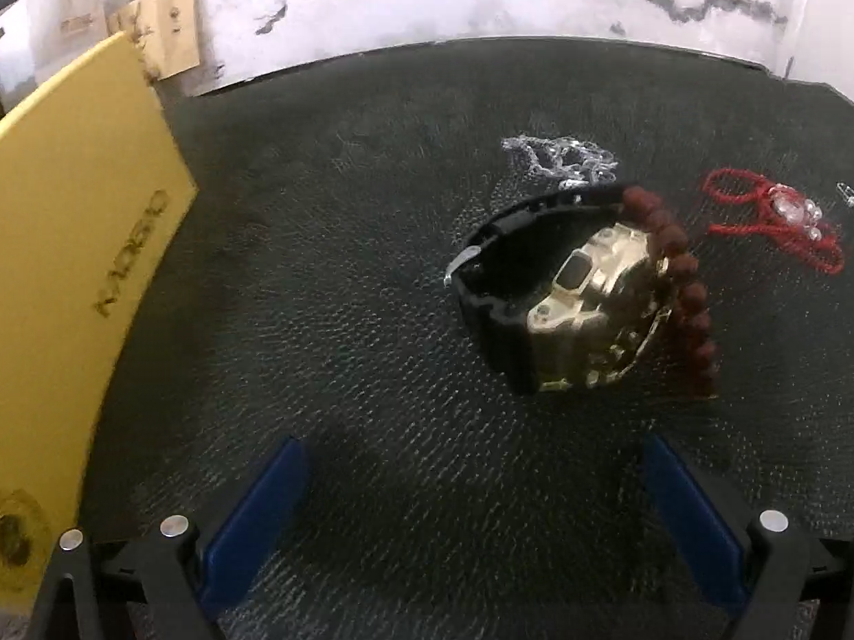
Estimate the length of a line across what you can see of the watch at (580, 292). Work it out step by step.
Physical span ≈ 5.7 cm
Opposite edges: (580, 388), (582, 186)
Span in the image = √((582 − 580)² + (388 − 186)²) = 202 px
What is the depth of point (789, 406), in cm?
10.8
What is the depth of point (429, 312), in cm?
13.5
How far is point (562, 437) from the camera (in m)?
0.109
